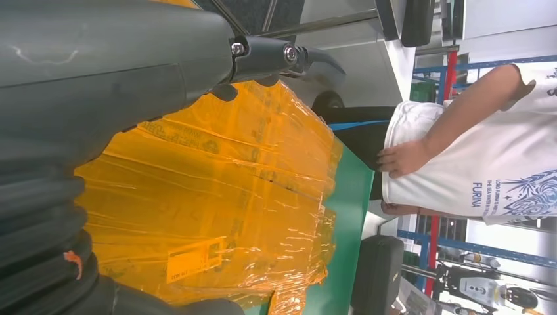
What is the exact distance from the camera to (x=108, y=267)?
0.234 meters

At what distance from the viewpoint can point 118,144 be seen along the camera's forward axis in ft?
0.766

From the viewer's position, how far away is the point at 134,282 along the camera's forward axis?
0.255m

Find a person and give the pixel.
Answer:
(473, 150)

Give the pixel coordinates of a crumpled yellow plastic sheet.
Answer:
(222,197)
